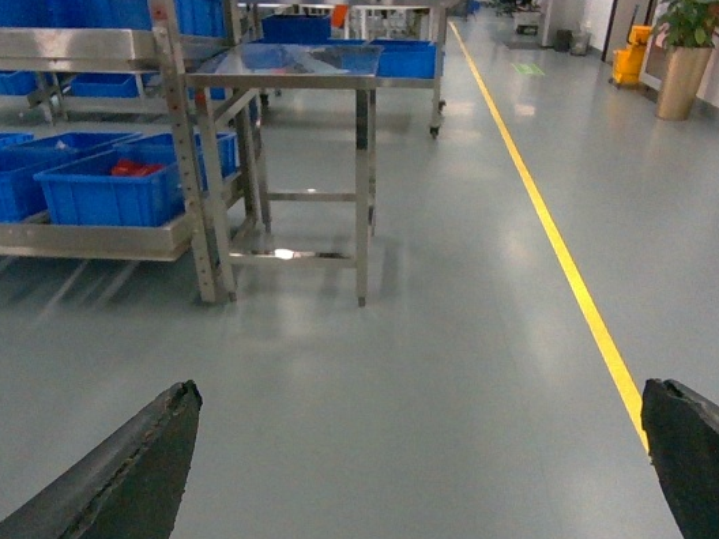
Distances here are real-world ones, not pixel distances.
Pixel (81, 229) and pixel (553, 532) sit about 1.5 m from each other.
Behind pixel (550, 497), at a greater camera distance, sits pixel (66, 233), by 0.4 m.
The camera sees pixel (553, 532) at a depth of 1.1 m.
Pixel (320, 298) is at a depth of 2.0 m.
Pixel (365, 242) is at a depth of 1.8 m.
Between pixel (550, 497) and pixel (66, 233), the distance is 1.5 m.
